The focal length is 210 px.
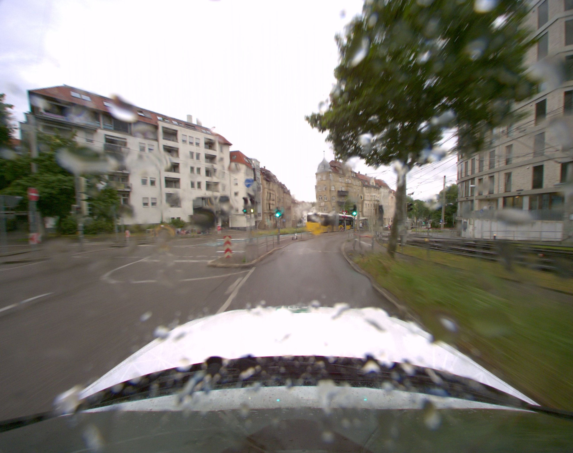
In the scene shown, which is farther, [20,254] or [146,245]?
[146,245]

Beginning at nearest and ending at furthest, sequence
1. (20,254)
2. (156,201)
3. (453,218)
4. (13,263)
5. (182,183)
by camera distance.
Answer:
(13,263) → (20,254) → (156,201) → (182,183) → (453,218)

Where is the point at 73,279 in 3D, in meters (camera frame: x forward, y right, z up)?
(5.90, -5.97, -1.47)

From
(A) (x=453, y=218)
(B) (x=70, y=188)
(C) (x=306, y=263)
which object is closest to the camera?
(C) (x=306, y=263)

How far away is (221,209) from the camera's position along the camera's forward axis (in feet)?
155

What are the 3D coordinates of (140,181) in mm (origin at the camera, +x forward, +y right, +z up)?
(35533, -24840, 7119)

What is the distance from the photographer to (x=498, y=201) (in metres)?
25.7

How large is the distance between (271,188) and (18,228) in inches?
2063

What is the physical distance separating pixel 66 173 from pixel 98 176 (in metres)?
2.43

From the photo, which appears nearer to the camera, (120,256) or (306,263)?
(306,263)

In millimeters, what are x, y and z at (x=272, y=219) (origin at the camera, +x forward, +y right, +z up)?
(72889, -6004, 2083)

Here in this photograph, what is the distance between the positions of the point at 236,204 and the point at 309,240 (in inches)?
1252

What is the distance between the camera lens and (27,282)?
5.58 metres

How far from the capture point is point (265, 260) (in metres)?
9.10

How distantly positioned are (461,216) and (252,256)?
122 ft

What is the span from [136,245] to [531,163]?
35.5m

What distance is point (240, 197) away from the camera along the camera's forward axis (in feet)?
158

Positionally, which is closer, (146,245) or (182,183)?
(146,245)

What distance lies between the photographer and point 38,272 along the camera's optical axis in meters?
6.96

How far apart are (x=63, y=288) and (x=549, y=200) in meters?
31.6

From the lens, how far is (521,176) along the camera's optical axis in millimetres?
21365

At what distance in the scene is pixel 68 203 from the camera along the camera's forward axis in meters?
19.6

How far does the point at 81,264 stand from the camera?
28.0 feet
